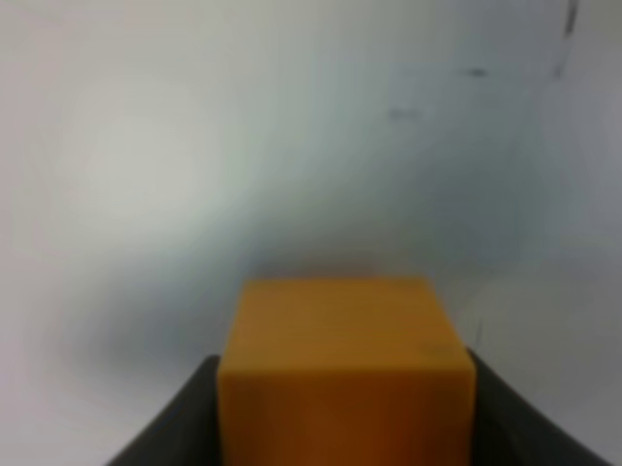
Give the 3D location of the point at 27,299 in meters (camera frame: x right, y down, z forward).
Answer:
(-0.064, 0.015, 0.134)

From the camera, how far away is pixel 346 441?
0.10m

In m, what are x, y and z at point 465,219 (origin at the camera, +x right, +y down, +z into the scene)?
(0.035, -0.003, 0.135)

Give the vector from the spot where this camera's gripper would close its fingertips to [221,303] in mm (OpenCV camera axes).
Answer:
(-24, -14, 16)

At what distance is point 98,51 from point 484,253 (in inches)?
3.71

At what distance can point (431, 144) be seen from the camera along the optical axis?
0.13m

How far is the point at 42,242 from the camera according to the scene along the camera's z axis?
13.1 centimetres

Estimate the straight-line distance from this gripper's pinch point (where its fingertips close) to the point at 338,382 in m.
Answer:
0.02

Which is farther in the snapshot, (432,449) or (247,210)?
(247,210)

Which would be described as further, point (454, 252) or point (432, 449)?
point (454, 252)

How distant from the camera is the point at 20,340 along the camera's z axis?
0.446ft

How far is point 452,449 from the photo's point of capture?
0.10 metres

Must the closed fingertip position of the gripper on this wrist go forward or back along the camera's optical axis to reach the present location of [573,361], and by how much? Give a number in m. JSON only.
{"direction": "forward", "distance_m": 0.024}

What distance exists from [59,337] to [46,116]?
49 mm

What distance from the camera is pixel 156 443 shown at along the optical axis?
9.7cm

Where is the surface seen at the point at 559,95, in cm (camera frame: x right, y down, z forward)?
(5.3, -3.0, 12.9)

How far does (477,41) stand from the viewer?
0.12 meters

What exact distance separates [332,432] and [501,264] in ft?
0.20

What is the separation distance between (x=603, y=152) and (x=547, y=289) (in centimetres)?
3.3

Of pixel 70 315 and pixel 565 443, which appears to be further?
pixel 70 315

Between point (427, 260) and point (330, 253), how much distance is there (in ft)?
0.07

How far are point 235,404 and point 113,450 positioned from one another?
21mm

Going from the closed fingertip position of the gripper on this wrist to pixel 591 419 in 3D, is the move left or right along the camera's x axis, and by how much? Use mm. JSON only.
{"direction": "right", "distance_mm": 40}

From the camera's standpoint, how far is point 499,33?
12.5 centimetres

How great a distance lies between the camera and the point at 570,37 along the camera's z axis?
126mm
